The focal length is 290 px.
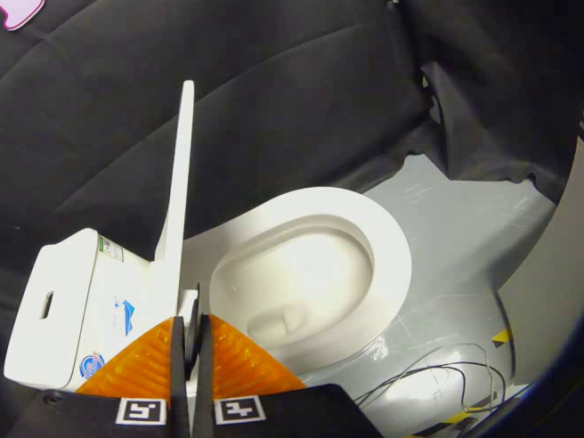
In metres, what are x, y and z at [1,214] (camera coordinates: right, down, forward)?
(-0.838, 0.005, 0.520)

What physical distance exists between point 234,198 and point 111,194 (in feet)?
1.22

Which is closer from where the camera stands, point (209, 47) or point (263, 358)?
point (263, 358)

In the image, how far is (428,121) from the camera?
1.13 metres

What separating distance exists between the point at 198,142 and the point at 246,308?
51.1 cm

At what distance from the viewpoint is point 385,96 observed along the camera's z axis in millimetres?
880

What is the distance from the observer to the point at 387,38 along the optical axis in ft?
2.36

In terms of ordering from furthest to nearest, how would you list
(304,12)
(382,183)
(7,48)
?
(382,183), (304,12), (7,48)

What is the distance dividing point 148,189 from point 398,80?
36.98 inches

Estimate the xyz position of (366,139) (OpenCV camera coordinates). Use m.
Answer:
(0.284, -0.309, 0.972)

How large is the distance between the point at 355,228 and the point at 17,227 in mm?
940

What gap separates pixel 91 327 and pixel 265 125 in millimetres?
689

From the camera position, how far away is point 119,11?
1.219 ft

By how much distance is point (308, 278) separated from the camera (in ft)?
2.22

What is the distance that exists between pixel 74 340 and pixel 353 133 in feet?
3.21

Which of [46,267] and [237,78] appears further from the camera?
[237,78]

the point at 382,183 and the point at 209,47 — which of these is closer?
the point at 209,47

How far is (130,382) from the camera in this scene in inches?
2.96

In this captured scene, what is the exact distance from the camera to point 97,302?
0.39m

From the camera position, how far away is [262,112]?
0.72 m

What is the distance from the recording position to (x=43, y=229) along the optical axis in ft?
2.06

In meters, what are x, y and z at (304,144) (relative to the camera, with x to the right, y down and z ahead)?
(0.046, -0.255, 0.857)

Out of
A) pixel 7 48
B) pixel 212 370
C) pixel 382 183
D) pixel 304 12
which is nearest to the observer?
pixel 212 370
